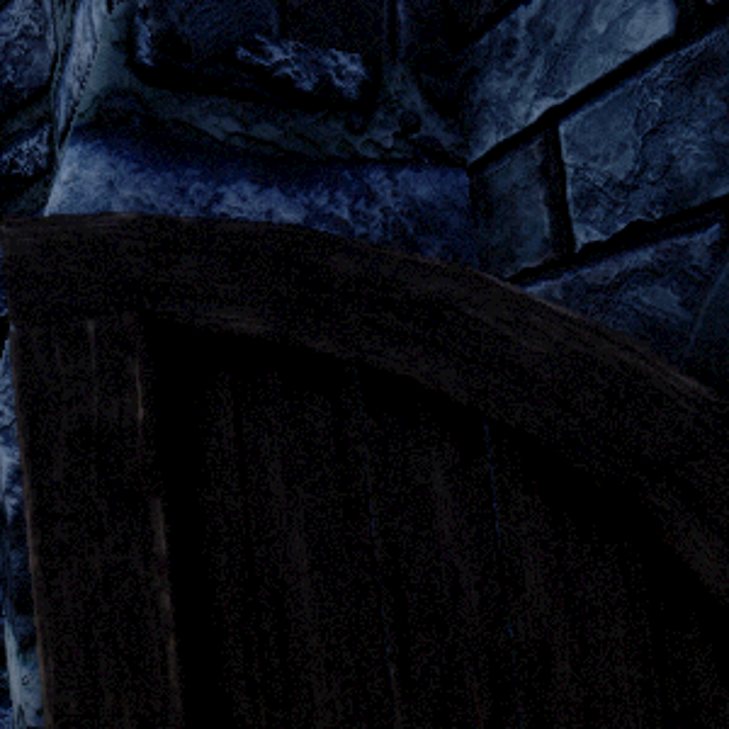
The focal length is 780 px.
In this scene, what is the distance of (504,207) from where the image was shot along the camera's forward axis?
112cm

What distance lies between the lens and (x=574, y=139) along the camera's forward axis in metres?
0.99

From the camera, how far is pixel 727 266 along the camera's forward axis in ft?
2.16

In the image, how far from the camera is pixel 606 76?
0.95 metres

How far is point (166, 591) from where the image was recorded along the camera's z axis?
687 mm

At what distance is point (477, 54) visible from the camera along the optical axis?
3.83 ft

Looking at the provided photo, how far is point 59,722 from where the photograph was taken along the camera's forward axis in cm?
70

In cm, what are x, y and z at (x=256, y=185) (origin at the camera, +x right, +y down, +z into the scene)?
(-13, -23, 103)

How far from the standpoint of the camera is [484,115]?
45.5 inches

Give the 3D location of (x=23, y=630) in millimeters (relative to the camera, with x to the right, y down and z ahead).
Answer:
(-389, 311, 912)

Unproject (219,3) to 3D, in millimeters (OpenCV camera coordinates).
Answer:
(-177, -457, 1044)

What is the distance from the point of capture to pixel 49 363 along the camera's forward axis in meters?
0.73
